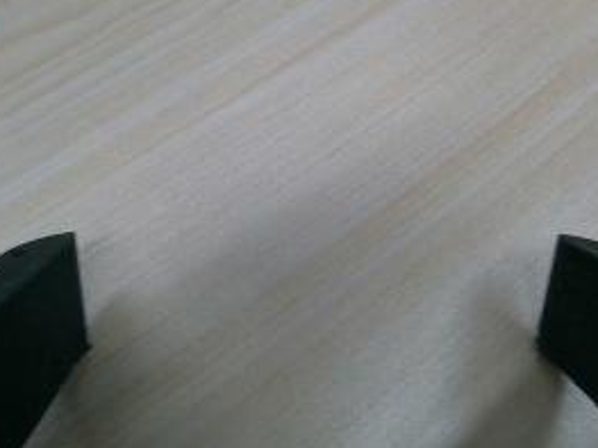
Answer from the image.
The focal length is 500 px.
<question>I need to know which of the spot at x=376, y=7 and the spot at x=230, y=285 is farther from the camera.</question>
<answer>the spot at x=376, y=7</answer>
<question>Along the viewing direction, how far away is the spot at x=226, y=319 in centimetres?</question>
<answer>10.1 centimetres</answer>
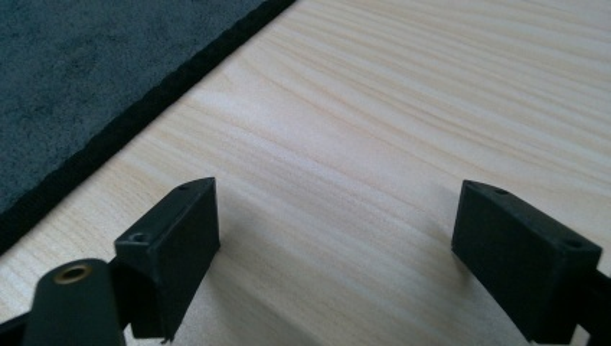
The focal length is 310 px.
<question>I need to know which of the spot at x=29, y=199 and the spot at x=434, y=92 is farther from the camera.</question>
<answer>the spot at x=434, y=92</answer>
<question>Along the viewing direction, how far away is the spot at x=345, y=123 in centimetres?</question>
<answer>12.9 centimetres</answer>
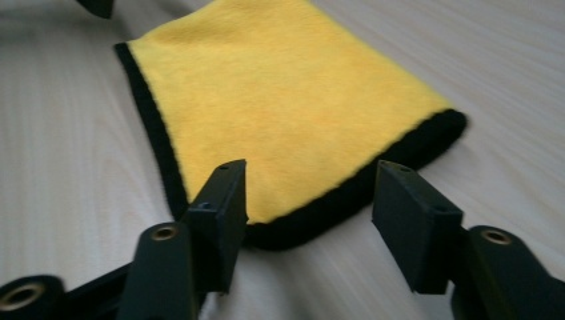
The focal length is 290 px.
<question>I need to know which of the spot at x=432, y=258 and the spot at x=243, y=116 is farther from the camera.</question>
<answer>the spot at x=243, y=116</answer>
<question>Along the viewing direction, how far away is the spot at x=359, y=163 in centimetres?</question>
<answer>15.6 centimetres</answer>
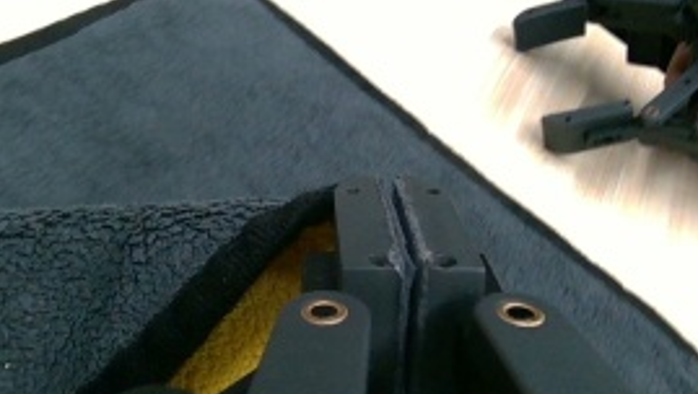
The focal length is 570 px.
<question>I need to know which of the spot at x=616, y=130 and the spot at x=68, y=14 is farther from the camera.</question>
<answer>the spot at x=616, y=130</answer>
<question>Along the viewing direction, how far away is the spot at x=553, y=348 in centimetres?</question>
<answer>6.5 centimetres</answer>
